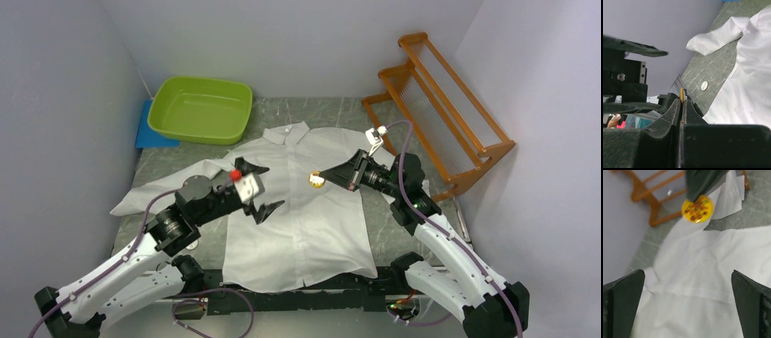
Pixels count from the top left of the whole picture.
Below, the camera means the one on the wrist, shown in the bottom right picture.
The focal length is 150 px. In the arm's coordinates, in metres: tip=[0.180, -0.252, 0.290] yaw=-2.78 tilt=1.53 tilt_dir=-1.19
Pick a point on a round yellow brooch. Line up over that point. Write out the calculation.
Round yellow brooch: pixel (697, 209)
Where the gripper would land: (748, 325)
Gap right in the picture ≈ 0.011 m, ignoring height (the point only appears left of the landing spot because of the viewpoint)
Gap up in the picture ≈ 0.099 m
Picture right, in the arm's axes = (cos(yaw), sin(yaw)) = (cos(-2.78), sin(-2.78)) = (-0.935, -0.354)
Picture up, in the arm's axes = (-sin(yaw), cos(yaw)) = (0.354, -0.935)
Move = gap right × picture right + gap up × picture up = 0.011 × (-0.935, -0.354) + 0.099 × (0.354, -0.935) = (0.025, -0.096) m
New position = tip + move = (0.180, -0.252) + (0.025, -0.096) = (0.205, -0.348) m
Distance to move = √(0.025² + (-0.096)²) = 0.099 m
Lined up before the move (within 0.02 m)? 0.099 ≥ 0.02, so no
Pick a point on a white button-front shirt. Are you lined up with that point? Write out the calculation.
White button-front shirt: pixel (769, 258)
Where the gripper would land: (748, 325)
Gap right in the picture ≈ 0.086 m
Gap up in the picture ≈ 0.150 m
Picture right, in the arm's axes = (cos(yaw), sin(yaw)) = (cos(-2.78), sin(-2.78)) = (-0.935, -0.354)
Picture up, in the arm's axes = (-sin(yaw), cos(yaw)) = (0.354, -0.935)
Move = gap right × picture right + gap up × picture up = 0.086 × (-0.935, -0.354) + 0.150 × (0.354, -0.935) = (-0.027, -0.171) m
New position = tip + move = (0.180, -0.252) + (-0.027, -0.171) = (0.153, -0.423) m
Distance to move = √((-0.027)² + (-0.171)²) = 0.173 m
Lined up (within 0.02 m)? 0.173 ≥ 0.02, so no
